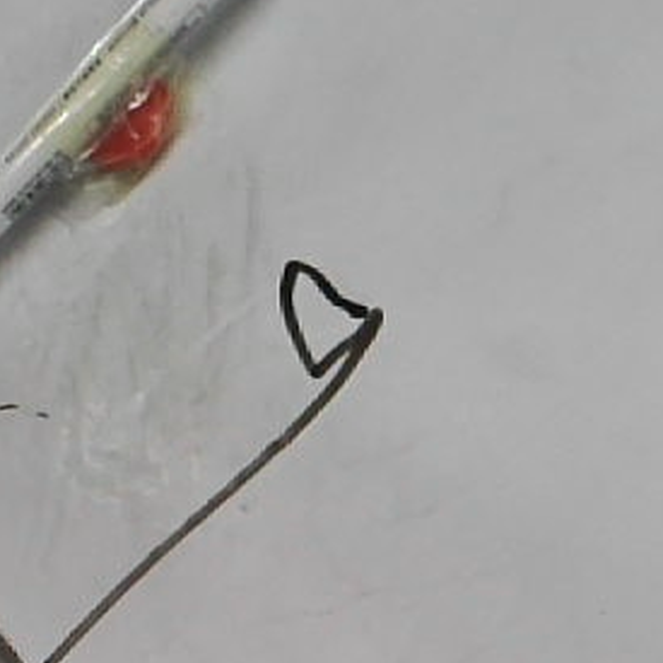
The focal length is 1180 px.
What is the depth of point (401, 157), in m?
0.300
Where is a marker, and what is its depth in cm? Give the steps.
Location: (116, 68)
Endpoints: (70, 81), (113, 119)
Size in the image = sqrt((113 - 70)**2 + (119 - 81)**2) = 57 px
Real size ~ 1.6 cm
Depth = focal length * real size / size in the image = 1180 * 1.6 / 57 = 33.1 cm
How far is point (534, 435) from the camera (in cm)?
26.5
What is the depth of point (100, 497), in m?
0.308
